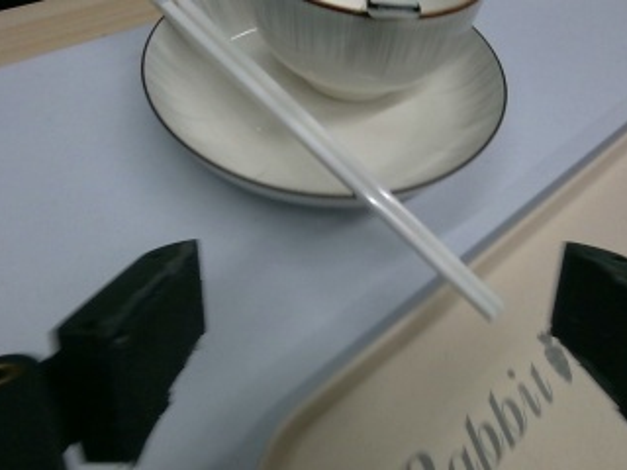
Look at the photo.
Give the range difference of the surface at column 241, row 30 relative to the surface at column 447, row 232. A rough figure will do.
2 inches
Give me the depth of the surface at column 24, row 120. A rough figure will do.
9 inches
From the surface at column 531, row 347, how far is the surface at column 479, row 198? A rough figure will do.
3 inches
